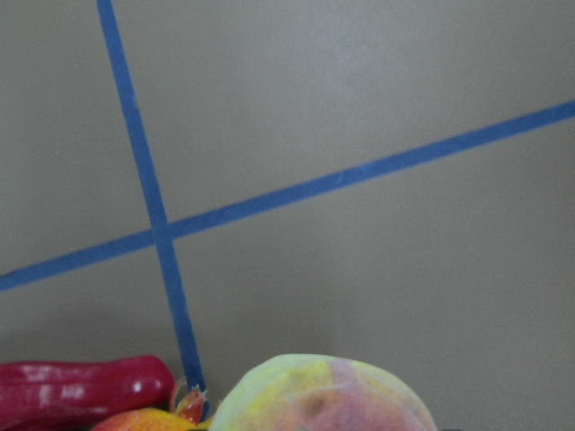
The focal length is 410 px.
From the spot at pixel (230,98), how far is the spot at pixel (536,411)?
Options: 17.0 inches | 29.7 inches | 9.8 inches
Answer: 9.8 inches
From the spot at pixel (561,45), how far is the spot at pixel (58,341)?
Options: 9.0 inches | 20.6 inches | 31.3 inches | 13.6 inches
Answer: 13.6 inches
From the spot at pixel (169,290), how far is the spot at pixel (188,59)?
Options: 3.7 inches | 8.4 inches | 5.5 inches | 2.4 inches
Answer: 5.5 inches
How far away from the viewer does the spot at pixel (536,411) sit?
Options: 8.9 inches | 16.1 inches
Answer: 8.9 inches
What's the depth to the spot at pixel (188,59)?
Options: 5.8 inches | 10.1 inches
Answer: 10.1 inches
What depth does the camera see the spot at pixel (230,98) at?
Options: 19.6 inches | 9.9 inches
Answer: 9.9 inches
